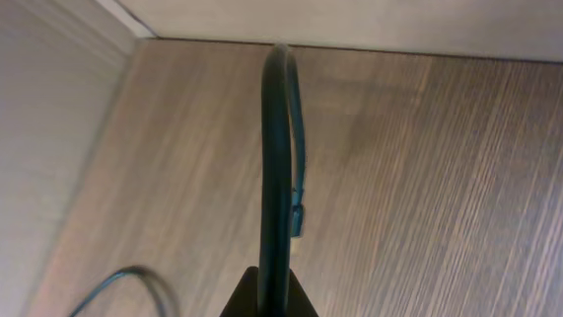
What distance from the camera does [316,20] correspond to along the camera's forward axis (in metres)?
0.29

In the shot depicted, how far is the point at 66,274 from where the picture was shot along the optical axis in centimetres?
37.8

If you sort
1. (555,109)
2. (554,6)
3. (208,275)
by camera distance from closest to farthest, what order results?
1. (554,6)
2. (555,109)
3. (208,275)

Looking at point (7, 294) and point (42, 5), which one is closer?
point (42, 5)

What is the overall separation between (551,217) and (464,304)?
0.08 meters

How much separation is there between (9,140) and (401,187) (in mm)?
409

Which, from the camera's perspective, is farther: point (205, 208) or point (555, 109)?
point (205, 208)

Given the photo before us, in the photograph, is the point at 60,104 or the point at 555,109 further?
the point at 60,104

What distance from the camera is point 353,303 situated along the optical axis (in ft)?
0.83

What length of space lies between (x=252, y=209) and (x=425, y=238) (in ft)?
0.50

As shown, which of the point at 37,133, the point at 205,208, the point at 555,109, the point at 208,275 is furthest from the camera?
the point at 37,133

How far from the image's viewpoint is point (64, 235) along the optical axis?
15.64 inches

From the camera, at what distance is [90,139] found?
422mm

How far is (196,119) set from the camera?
367 mm

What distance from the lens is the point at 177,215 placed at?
0.34 metres

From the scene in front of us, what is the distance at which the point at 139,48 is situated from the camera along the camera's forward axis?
0.44 metres

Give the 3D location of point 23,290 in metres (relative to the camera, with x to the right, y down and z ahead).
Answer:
(-0.327, 0.167, 0.386)

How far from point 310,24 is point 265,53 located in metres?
0.07

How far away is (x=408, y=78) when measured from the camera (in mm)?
288

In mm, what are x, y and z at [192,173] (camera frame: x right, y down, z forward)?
(-98, 16, 348)

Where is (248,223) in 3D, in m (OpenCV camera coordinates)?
(-0.032, 0.063, 0.307)

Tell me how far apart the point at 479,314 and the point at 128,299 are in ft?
1.07

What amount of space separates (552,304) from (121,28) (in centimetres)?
52.1
